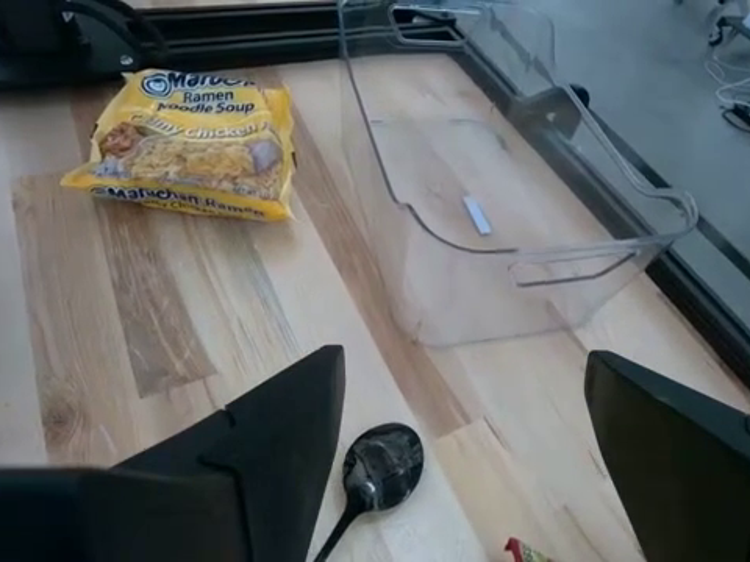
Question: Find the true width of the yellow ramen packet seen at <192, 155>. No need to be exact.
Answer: ~130 mm

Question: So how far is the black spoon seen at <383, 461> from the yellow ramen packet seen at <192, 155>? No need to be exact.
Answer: ~223 mm

